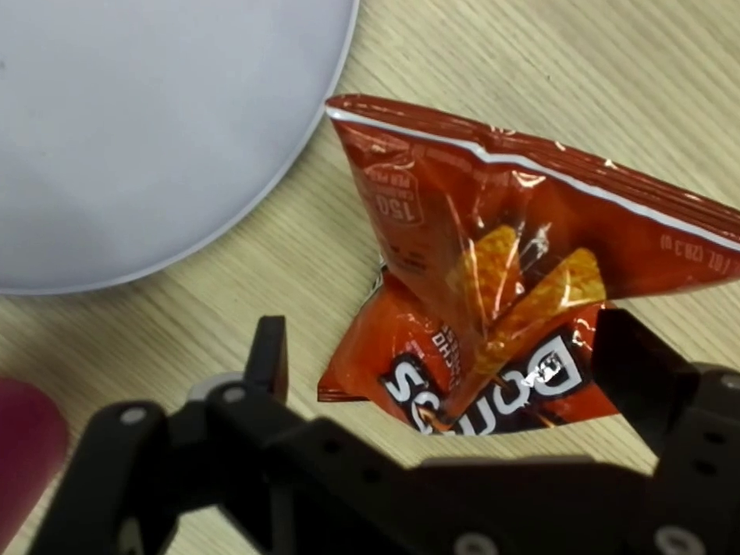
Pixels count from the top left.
I need to know: is the chip bag at (x=531, y=207) nearer the camera than the plate at (x=63, y=153) is? Format: JSON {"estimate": true}
Distance from the point at (x=50, y=120) to the chip bag at (x=531, y=207) (mm)? Format: JSON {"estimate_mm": 188}
Estimate the distance from the camera to the point at (x=50, y=120). (Unit: mm) Format: JSON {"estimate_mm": 220}
farther from camera: the point at (x=451, y=218) or the point at (x=506, y=33)? Format: JSON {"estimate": "point at (x=506, y=33)"}
How far is the point at (x=193, y=94) from where the picture was taken (mm)? Format: JSON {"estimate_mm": 223}
distance the plate at (x=63, y=153) and the point at (x=119, y=329)
(Unit: mm) Format: JSON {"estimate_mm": 75}
distance from the point at (x=417, y=324) to the point at (x=506, y=33) (mm)? Format: JSON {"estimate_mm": 124}
How far do you reckon the point at (x=193, y=94) is from the point at (x=451, y=218) (mm)? Format: JSON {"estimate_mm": 129}
